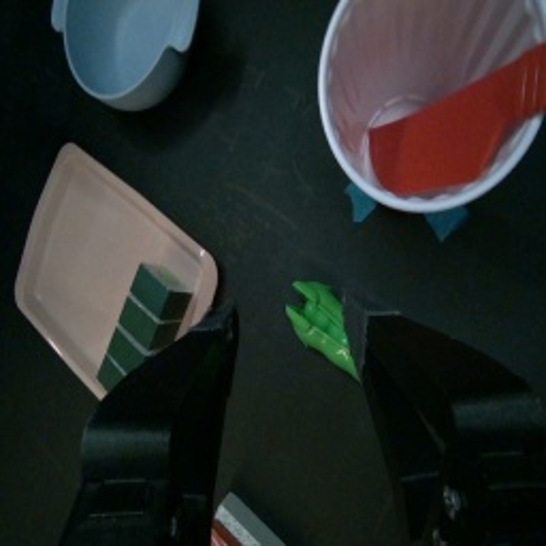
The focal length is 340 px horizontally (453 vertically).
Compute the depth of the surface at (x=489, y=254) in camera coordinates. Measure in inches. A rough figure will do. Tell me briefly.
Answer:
The depth is 9 inches.
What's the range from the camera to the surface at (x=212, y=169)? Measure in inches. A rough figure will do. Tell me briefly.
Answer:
Close to 12 inches.
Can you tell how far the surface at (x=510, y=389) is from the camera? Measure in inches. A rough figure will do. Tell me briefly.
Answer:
Roughly 3 inches.
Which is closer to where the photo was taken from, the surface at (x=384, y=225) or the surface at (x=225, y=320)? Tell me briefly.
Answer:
Looks like the surface at (x=225, y=320).
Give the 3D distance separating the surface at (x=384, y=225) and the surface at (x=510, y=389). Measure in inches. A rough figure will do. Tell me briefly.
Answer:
8 inches
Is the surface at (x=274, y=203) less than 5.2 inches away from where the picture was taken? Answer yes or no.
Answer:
no
